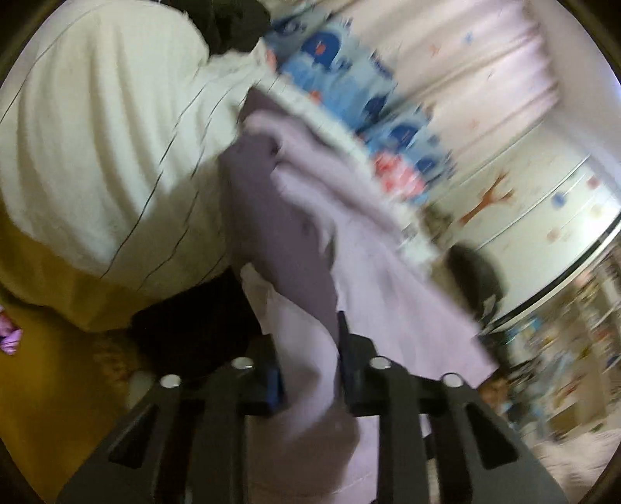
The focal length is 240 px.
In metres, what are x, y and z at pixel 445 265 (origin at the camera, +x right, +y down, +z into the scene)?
(0.516, 0.024, 0.814)

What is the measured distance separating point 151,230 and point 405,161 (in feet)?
4.89

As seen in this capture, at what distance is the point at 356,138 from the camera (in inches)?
50.92

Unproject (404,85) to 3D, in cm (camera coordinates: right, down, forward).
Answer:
(55.7, -104.8, 106.8)

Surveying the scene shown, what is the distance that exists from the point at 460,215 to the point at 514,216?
49.9 cm

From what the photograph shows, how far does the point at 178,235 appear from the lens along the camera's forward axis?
22.5 cm

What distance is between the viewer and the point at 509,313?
3.929 feet

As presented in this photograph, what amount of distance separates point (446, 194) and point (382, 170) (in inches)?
42.90

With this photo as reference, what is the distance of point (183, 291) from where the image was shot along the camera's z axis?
0.910 ft

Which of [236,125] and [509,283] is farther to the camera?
[509,283]

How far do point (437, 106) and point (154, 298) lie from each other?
1.62 m

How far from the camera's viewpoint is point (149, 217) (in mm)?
196

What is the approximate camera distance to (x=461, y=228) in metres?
1.67

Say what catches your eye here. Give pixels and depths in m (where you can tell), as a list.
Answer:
- large lilac garment [349, 240]
- blue whale-print cloth [349, 78]: 1.015 m

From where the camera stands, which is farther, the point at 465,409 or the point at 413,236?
the point at 413,236

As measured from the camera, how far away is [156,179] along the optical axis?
188 mm

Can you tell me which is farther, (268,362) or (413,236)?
(413,236)

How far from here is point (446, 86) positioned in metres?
0.99
